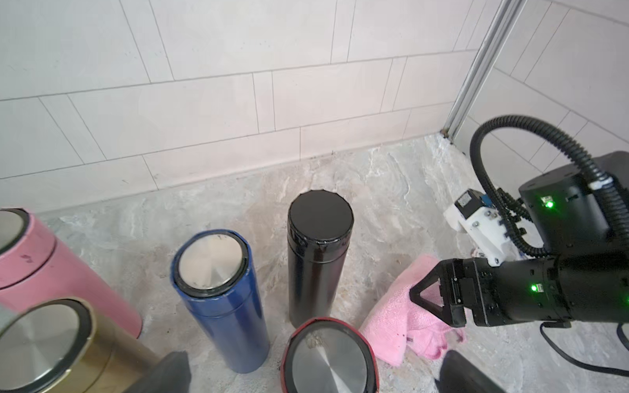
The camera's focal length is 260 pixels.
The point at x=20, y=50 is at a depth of 14.5 inches.
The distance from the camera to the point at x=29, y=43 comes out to 14.5 inches.
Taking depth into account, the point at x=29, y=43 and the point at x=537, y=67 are 34.3 inches apart.
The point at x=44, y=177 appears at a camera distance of 18.8 inches.
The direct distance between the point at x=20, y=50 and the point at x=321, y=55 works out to 17.6 inches.
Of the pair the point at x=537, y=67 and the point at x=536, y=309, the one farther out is the point at x=537, y=67.
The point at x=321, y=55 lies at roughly 20.4 inches from the camera.
